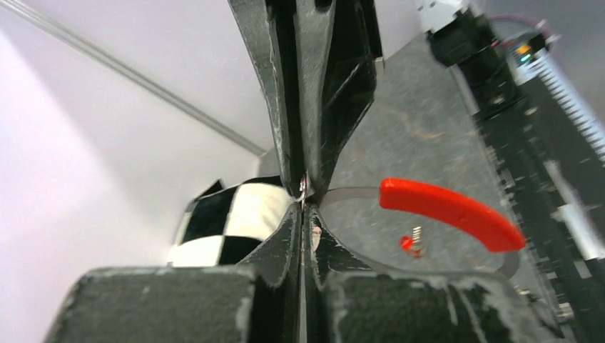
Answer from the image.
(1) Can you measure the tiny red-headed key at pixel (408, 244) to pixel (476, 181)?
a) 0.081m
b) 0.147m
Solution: b
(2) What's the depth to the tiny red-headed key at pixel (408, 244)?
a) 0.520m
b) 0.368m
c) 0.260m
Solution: a
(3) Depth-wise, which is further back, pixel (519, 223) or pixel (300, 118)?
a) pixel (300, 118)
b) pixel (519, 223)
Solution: b
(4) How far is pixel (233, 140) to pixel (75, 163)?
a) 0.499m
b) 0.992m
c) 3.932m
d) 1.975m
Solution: a
